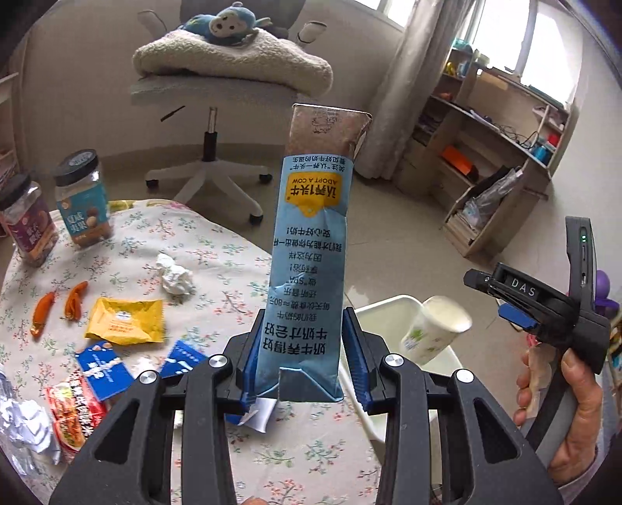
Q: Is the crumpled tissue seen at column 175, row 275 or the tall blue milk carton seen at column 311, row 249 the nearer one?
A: The closer one is the tall blue milk carton.
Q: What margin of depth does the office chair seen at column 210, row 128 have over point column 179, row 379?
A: The office chair seen at column 210, row 128 is farther by 656 millimeters.
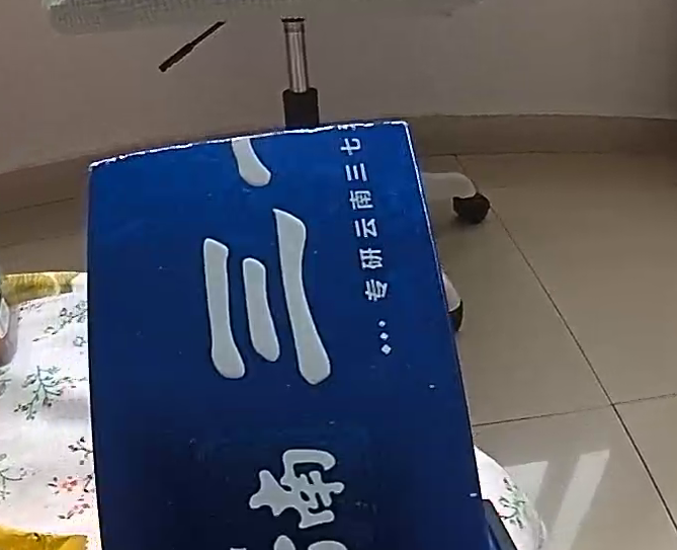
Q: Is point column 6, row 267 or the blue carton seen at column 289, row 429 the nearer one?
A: The closer one is the blue carton seen at column 289, row 429.
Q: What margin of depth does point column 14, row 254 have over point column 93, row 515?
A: Point column 14, row 254 is farther by 788 millimeters.
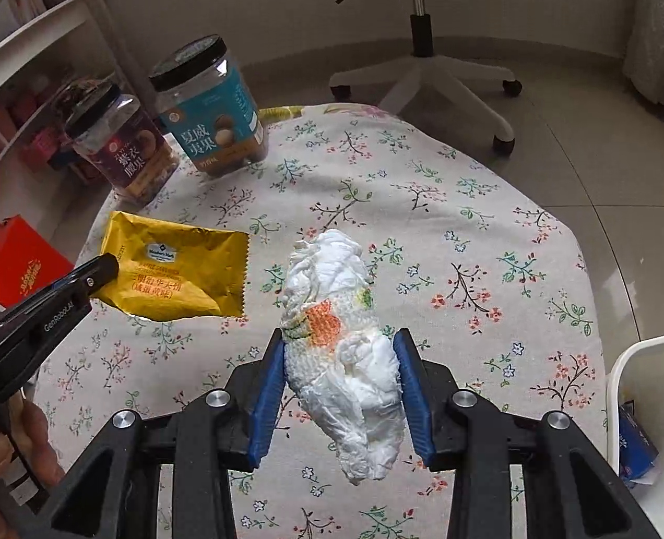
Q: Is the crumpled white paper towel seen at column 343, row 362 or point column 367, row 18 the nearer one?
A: The closer one is the crumpled white paper towel seen at column 343, row 362.
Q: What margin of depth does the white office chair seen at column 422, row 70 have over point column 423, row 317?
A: The white office chair seen at column 422, row 70 is farther by 427 millimeters.
